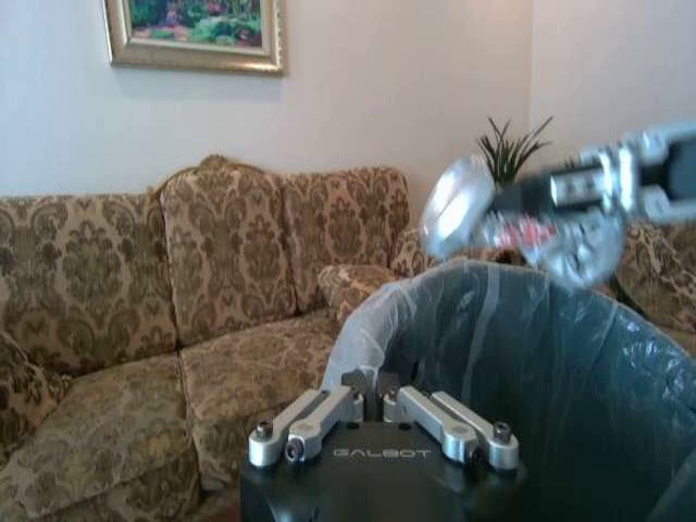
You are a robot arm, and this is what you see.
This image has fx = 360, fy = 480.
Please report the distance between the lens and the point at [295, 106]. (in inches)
77.9
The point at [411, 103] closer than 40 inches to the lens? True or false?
false
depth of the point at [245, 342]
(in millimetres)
1404
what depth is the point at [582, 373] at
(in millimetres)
288
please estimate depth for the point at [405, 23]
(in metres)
2.281
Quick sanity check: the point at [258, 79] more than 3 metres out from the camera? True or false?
false
